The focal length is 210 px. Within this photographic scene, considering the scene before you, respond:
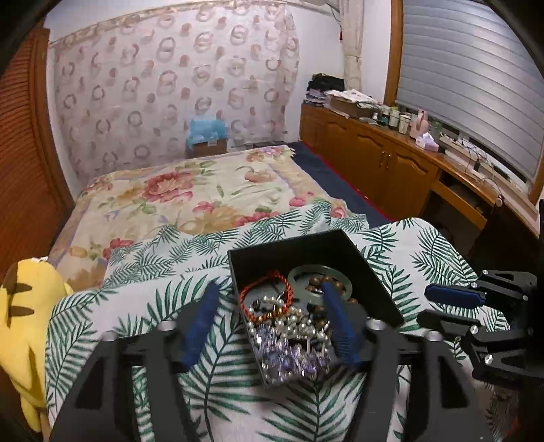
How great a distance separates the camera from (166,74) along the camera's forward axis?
121.6 cm

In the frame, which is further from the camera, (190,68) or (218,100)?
(218,100)

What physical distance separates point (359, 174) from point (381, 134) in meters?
0.39

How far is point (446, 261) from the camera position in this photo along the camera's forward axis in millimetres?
266

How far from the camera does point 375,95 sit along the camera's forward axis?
1.47 meters

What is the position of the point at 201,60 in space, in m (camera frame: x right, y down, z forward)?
(-0.604, -1.467, 1.266)

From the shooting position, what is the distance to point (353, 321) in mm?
81

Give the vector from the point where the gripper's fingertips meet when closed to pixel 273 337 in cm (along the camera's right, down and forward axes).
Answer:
(0.1, 4.3, 1.0)

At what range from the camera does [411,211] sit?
1.15 meters

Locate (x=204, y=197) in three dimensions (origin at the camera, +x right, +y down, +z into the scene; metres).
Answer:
(-0.292, -0.146, 0.868)

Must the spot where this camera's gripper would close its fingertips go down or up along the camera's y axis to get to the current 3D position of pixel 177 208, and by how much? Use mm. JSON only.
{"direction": "up", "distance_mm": 127}

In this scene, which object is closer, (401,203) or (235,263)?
(235,263)

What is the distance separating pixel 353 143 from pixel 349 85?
72.5cm

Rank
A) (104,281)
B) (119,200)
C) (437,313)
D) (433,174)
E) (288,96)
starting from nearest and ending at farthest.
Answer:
(437,313) → (104,281) → (119,200) → (433,174) → (288,96)

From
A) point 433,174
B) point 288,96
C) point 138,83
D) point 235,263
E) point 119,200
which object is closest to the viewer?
point 235,263

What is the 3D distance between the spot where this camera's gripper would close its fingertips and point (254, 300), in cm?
9.3

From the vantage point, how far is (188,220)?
72.9 centimetres

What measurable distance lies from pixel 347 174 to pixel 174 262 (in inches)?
59.71

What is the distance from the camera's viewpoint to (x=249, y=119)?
5.869 ft

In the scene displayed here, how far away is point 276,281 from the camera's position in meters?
0.23

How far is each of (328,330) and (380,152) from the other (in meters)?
1.45

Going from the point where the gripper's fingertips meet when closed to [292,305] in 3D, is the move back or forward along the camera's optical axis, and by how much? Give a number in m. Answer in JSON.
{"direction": "forward", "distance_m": 0.067}

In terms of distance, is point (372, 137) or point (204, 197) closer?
point (204, 197)

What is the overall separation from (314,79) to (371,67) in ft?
1.97

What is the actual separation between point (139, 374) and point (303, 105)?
2.33m

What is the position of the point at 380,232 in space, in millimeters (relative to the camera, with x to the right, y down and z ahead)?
(176, 1, 307)

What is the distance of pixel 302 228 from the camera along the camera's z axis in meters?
0.61
